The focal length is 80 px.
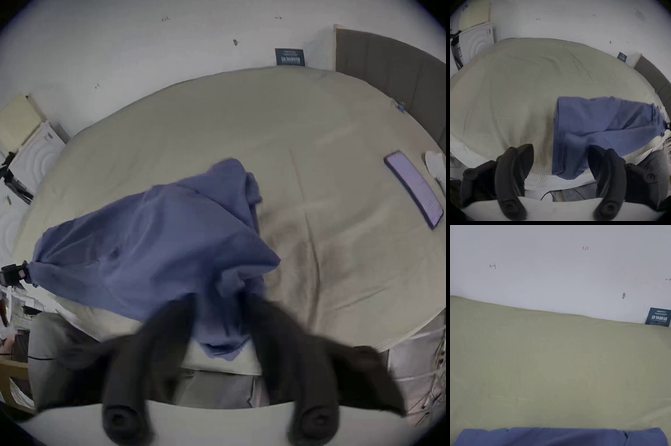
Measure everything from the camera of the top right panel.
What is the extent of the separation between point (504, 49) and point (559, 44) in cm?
43.9

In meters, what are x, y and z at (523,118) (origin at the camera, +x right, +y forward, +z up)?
(-0.077, 0.160, -0.016)

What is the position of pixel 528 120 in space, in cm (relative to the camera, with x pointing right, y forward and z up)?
(-6.7, 15.9, -2.0)

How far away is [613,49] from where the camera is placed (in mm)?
792

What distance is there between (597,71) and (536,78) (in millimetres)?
287

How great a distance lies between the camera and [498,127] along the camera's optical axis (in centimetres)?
13.9

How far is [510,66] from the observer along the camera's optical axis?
0.832 ft

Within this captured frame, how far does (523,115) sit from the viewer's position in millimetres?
163

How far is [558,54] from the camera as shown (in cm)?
36.6

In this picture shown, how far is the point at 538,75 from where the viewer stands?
0.779 feet

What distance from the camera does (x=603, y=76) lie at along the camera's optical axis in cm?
31.9

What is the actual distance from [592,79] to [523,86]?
0.803 feet

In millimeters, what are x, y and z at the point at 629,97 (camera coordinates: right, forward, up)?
(315, 284, 59)

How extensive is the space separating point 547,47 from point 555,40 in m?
0.408

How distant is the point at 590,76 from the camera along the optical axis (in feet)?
0.957

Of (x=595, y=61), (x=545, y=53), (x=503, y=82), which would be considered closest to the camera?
(x=503, y=82)

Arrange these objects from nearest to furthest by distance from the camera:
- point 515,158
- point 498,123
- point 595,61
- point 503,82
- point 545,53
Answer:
point 515,158, point 498,123, point 503,82, point 545,53, point 595,61

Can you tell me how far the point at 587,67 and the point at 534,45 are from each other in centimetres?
41.4

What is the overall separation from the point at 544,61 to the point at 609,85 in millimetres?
286

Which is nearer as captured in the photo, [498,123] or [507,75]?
[498,123]

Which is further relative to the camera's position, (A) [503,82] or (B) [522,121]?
(A) [503,82]

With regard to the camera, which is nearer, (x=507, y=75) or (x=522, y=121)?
(x=522, y=121)

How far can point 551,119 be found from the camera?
0.561ft
